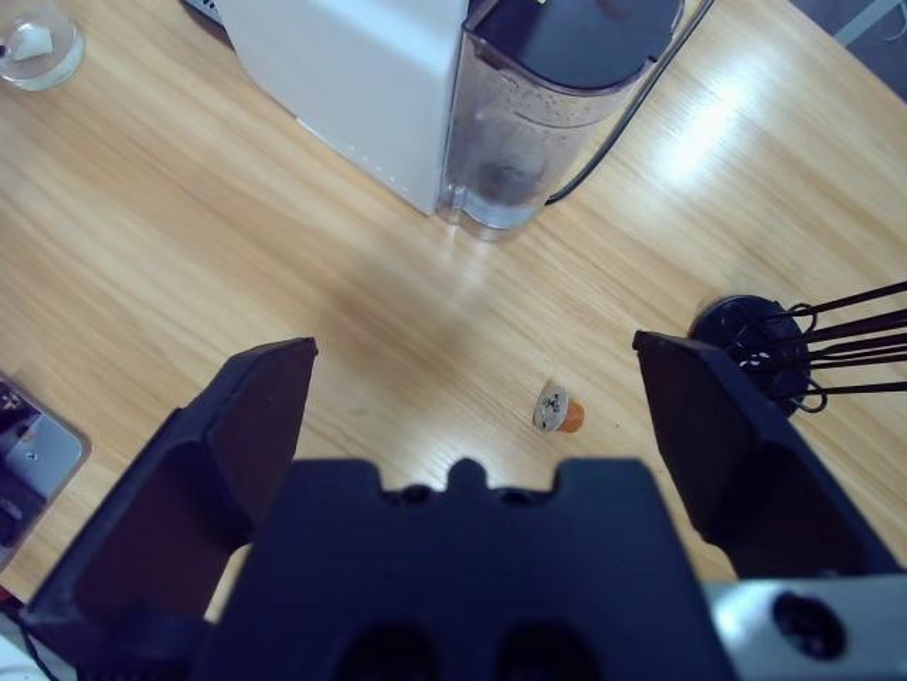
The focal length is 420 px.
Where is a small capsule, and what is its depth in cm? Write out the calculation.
Location: (559, 407)
Edge pixels: (537, 401), (582, 423)
Span in pixels = sqrt((582 - 537)^2 + (423 - 401)^2) = 50 px
Actual span: about 3.8 cm
Distance from the camera = focal length * actual span / span in pixels = 420 * 3.8 / 50 = 31.9 cm
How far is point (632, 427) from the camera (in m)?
0.335
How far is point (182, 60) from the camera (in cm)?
31.6
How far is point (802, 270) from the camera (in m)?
0.372
